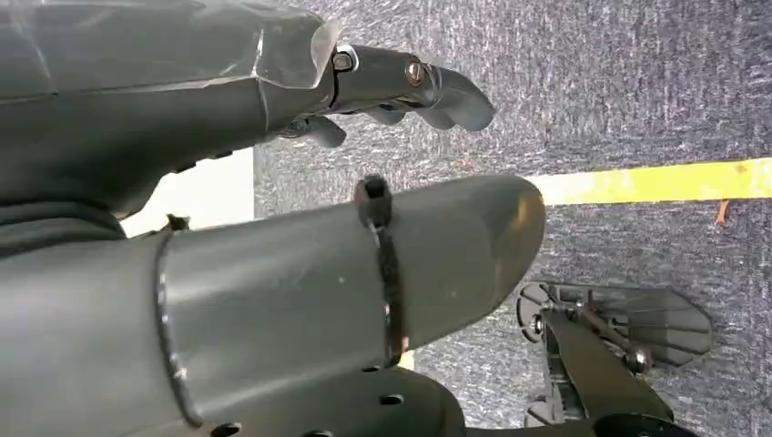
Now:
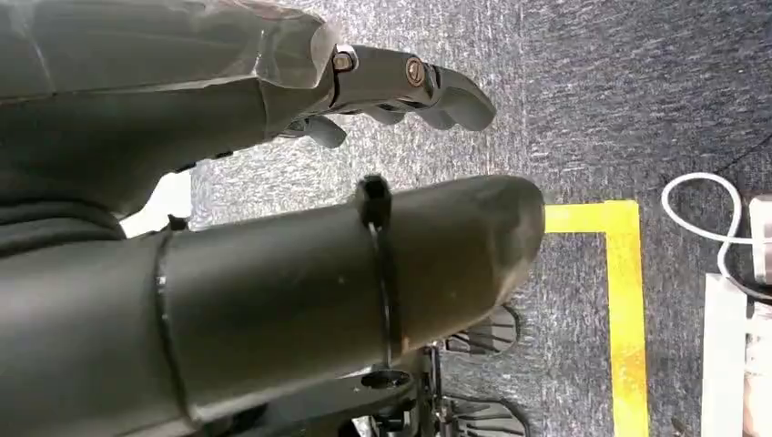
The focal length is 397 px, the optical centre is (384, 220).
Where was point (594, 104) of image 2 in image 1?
out of view
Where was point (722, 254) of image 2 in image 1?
out of view
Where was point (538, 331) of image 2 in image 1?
[749, 342]
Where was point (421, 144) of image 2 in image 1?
[555, 83]
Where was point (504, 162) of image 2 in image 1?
[697, 98]
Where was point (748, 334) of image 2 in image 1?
out of view
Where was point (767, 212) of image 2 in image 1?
out of view
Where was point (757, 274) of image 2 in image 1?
out of view
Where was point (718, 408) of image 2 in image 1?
out of view
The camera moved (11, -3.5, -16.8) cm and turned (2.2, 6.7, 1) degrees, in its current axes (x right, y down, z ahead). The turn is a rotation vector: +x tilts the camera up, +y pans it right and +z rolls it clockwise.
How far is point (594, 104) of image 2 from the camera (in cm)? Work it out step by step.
Same point in image 1: out of view, so can't triangulate
Estimated depth ≈ 60.9 cm
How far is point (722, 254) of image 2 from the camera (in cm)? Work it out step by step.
Same point in image 1: out of view, so can't triangulate
Estimated depth ≈ 51.5 cm
